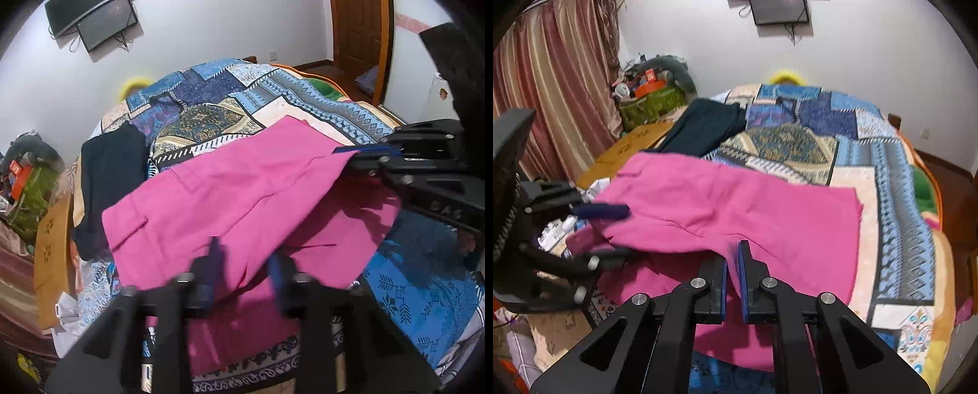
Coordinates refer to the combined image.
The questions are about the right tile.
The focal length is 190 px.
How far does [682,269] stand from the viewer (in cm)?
13.7

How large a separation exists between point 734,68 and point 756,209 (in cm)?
152.4

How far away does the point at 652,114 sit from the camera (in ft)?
4.551

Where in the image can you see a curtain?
(553, 75)

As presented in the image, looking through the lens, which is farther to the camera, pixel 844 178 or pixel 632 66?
pixel 632 66

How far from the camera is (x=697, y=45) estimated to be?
3.880 feet

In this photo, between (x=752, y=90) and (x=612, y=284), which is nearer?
(x=612, y=284)

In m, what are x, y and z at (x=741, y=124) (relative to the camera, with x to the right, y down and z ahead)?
(0.030, -0.206, 0.480)

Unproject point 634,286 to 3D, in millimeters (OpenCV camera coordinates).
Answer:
(-84, 75, 137)

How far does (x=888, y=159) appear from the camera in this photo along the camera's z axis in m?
0.282

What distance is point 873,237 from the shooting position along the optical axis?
179 mm

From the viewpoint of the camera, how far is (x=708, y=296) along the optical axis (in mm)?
72

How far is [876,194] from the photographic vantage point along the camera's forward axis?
0.239m

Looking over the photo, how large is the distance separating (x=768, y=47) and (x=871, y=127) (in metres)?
1.153

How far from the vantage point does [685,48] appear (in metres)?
1.231

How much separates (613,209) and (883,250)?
288 mm

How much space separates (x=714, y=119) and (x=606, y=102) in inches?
65.57

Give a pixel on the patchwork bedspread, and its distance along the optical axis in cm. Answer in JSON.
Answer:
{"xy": [887, 188], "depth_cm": 24.0}

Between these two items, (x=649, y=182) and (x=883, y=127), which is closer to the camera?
(x=649, y=182)
